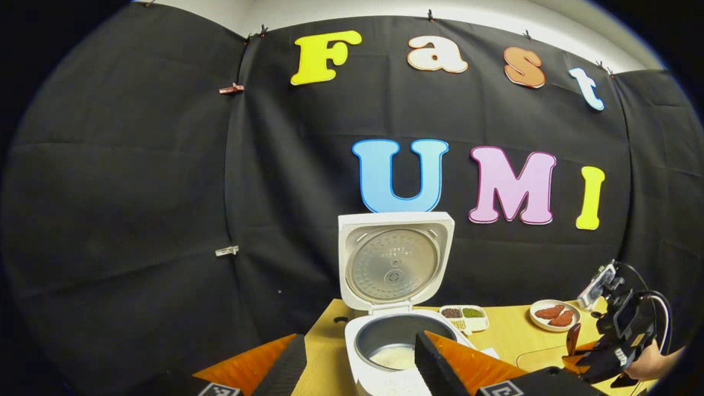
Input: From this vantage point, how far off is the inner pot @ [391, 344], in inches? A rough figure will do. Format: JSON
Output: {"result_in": 19}
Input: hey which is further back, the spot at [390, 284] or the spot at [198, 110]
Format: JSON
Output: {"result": "spot at [198, 110]"}
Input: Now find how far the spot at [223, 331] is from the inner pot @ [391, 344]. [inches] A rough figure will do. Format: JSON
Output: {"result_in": 27}
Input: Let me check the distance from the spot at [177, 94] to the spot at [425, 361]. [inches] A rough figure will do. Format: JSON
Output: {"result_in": 39}
